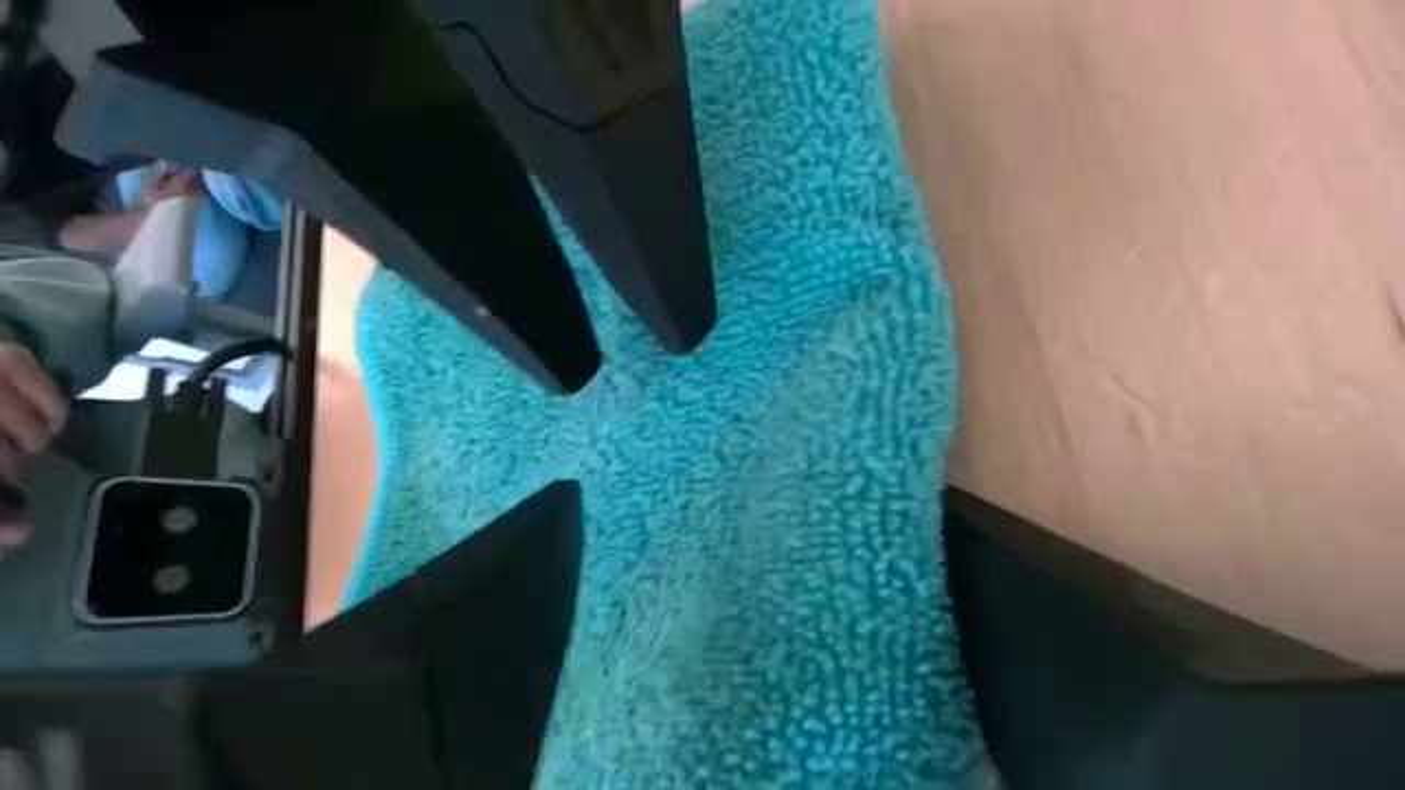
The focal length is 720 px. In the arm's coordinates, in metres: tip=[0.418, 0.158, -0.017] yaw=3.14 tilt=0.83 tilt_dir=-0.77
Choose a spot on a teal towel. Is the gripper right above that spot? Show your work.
Teal towel: at (769, 439)
Going straight down, the gripper lands at: (773, 518)
Offset right in the image ≈ 0.002 m
Offset up in the image ≈ 0.012 m
Image right, in the arm's axes = (cos(yaw), sin(yaw)) = (cos(3.14), sin(3.14)) = (-1.000, 0.002)
Image up, in the arm's axes = (-sin(yaw), cos(yaw)) = (-0.002, -1.000)
Move = offset right * image right + offset up * image up = 0.002 * (-1.000, 0.002) + 0.012 * (-0.002, -1.000) = (-0.002, -0.012) m
New position = tip + move = (0.418, 0.158) + (-0.002, -0.012) = (0.416, 0.146) m
Length of the move = sqrt((-0.002)^2 + (-0.012)^2) = 0.012 m
Lined up (within 0.02 m)? 0.012 < 0.02, so yes
